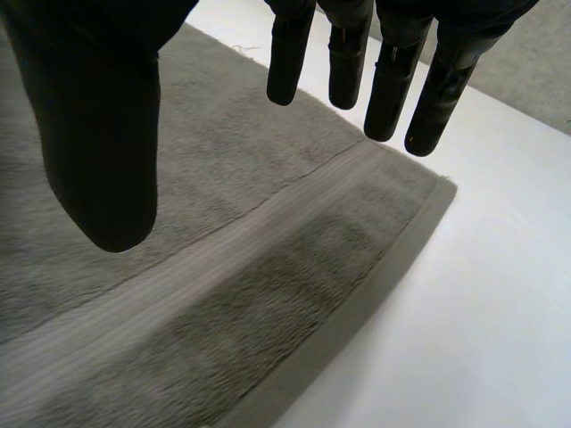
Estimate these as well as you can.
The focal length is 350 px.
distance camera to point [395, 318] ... 0.221m
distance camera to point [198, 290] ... 0.202m
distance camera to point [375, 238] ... 0.266m
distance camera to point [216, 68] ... 0.404m
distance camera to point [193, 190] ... 0.256m
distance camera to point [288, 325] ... 0.200m
